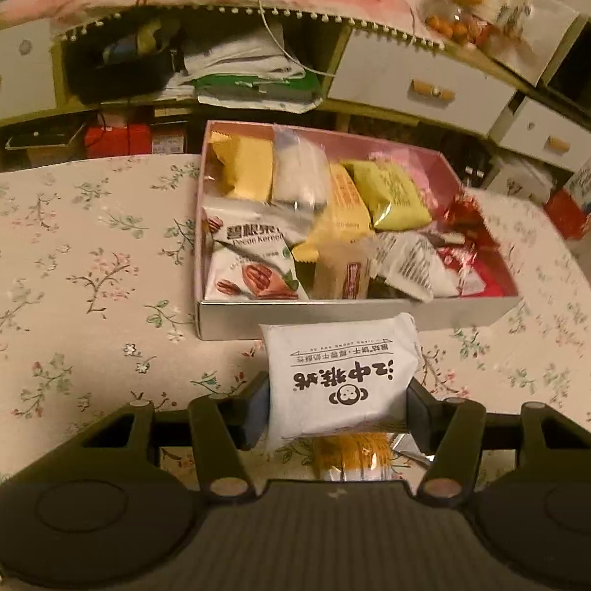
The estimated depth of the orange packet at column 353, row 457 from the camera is 19.5 centimeters.
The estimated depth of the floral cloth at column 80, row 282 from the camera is 21.1 centimeters.
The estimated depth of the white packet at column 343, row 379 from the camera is 13.8 centimeters.
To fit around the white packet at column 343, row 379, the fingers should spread 5.8 centimeters.
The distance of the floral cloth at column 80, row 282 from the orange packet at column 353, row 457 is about 21.8 centimeters.
